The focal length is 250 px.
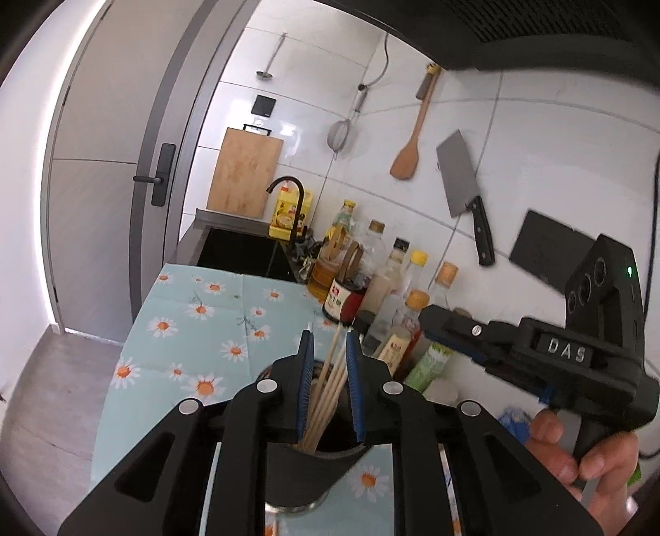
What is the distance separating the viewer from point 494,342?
0.11 meters

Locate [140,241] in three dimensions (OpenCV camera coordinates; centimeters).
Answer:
(-90.3, -15.9, 94.6)

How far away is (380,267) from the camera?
0.54m

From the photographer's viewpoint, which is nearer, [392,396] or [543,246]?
[392,396]

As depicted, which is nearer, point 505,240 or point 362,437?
point 362,437

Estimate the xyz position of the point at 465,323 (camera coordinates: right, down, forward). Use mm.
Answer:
(79, 28, 134)

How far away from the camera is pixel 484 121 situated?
0.37 m

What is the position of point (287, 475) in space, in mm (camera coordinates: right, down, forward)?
(-33, 151, 147)

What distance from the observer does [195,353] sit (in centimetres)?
36.7

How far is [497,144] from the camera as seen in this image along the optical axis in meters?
0.35

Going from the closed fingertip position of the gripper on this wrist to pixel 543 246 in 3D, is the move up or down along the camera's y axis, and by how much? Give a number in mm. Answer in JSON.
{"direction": "up", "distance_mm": 76}

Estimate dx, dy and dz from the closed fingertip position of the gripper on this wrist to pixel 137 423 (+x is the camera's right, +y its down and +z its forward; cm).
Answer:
(-24.4, 15.2, 7.9)

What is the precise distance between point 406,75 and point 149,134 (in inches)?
40.82

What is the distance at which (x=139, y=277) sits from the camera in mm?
1015

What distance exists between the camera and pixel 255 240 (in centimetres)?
103.8

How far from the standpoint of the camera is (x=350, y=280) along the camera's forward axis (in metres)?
0.59

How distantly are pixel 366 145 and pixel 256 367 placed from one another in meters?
0.77

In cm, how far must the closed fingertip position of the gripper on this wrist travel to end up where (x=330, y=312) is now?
48.5

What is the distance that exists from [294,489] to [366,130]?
38.44 inches

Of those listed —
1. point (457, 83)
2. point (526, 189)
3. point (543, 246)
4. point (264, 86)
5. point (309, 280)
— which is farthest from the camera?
point (264, 86)

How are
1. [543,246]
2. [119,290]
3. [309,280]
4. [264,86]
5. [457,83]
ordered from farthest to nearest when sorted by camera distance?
[119,290], [264,86], [309,280], [457,83], [543,246]

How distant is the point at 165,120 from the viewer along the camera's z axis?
29.85 inches

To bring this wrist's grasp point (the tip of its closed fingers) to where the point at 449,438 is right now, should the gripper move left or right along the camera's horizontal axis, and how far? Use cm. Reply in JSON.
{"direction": "right", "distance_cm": 3.8}

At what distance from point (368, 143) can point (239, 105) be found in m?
0.57

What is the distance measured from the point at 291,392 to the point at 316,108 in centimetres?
115.1

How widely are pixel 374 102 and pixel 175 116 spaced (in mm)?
820

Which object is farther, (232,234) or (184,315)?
(232,234)
